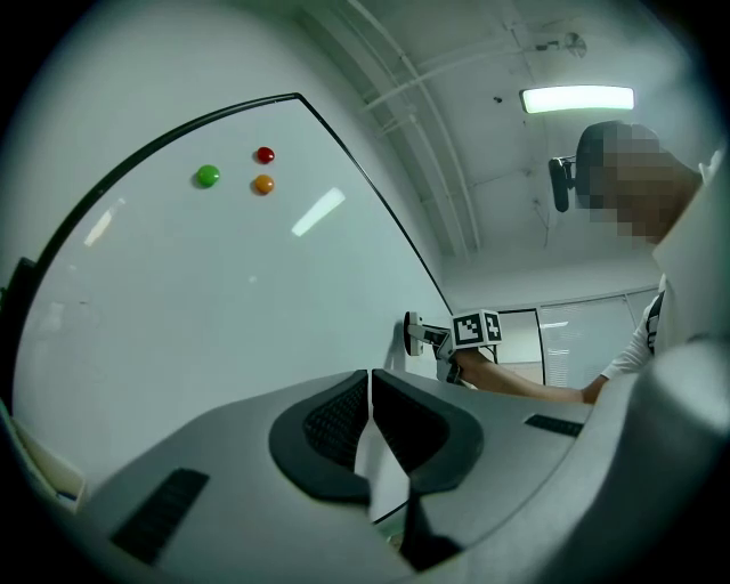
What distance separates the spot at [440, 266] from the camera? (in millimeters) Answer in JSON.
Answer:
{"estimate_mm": 2617}
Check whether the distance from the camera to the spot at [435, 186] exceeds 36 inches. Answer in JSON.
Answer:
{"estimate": true}
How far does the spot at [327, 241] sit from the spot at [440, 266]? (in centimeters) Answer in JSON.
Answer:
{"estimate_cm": 264.5}
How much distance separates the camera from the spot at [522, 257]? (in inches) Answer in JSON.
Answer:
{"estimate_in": 80.0}
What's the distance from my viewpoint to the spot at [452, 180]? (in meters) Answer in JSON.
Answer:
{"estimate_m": 1.816}
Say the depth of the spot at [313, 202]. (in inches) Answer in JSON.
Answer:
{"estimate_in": 11.3}
